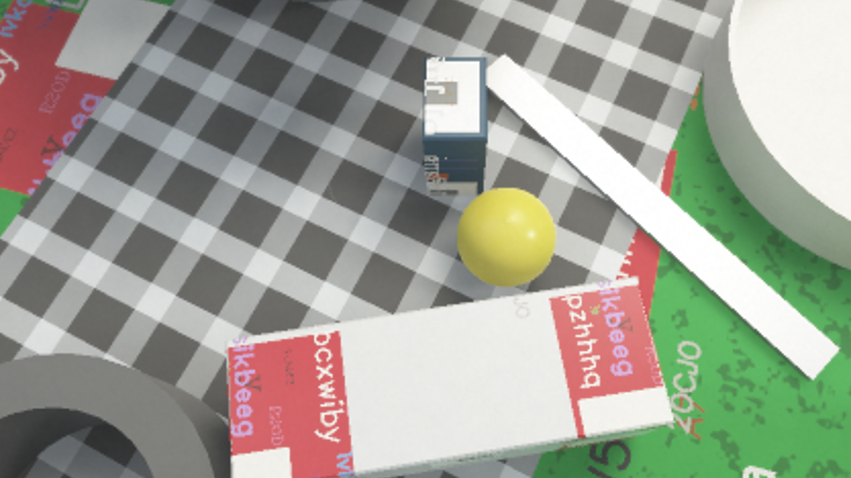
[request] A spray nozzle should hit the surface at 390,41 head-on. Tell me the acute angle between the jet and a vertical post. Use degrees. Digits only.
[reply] 0
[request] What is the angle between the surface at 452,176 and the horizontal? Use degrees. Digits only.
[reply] 90
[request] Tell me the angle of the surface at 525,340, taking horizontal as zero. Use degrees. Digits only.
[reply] 0
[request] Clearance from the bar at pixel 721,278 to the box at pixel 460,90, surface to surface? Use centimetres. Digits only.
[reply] 1.2
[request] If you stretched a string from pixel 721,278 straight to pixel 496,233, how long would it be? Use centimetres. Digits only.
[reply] 9.0
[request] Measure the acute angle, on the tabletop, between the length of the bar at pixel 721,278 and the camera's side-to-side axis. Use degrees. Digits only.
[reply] 47
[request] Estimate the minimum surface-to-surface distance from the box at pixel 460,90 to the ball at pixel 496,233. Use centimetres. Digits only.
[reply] 0.7
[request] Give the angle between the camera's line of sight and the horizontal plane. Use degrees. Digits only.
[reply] 71
